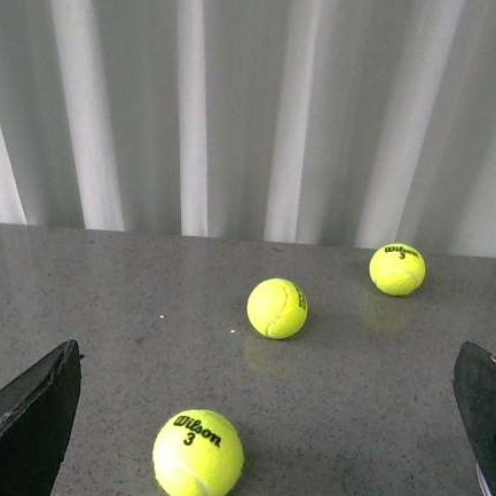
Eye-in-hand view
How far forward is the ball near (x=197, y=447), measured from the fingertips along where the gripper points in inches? About 5.5 inches.
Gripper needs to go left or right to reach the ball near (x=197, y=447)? Left.
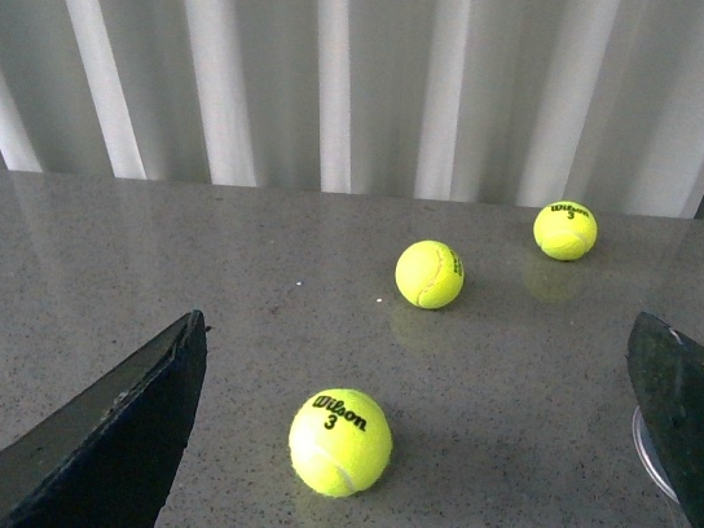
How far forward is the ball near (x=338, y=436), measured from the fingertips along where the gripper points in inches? About 5.4 inches.
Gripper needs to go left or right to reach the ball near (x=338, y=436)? Left.
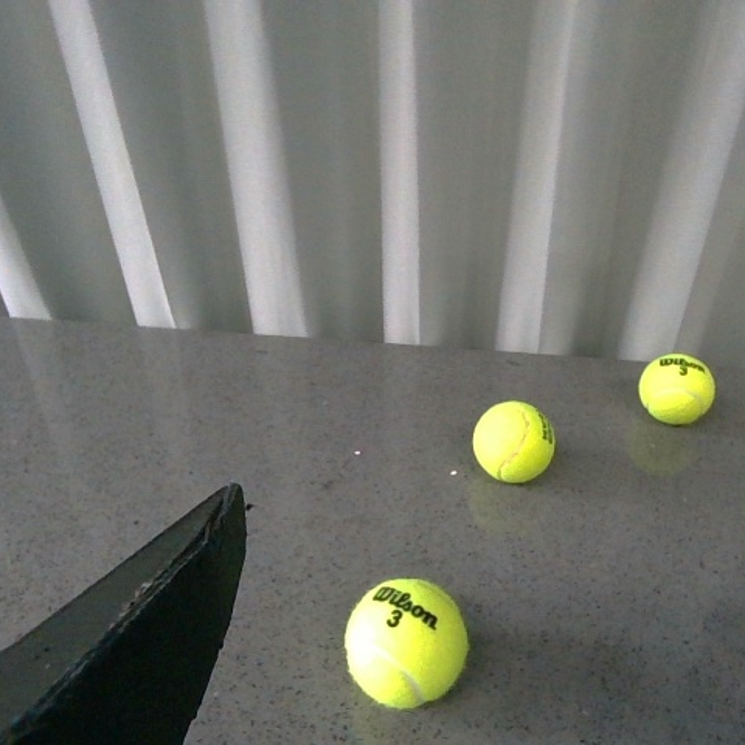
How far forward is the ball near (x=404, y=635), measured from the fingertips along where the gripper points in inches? About 5.4 inches.
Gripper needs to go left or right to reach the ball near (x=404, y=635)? Left.
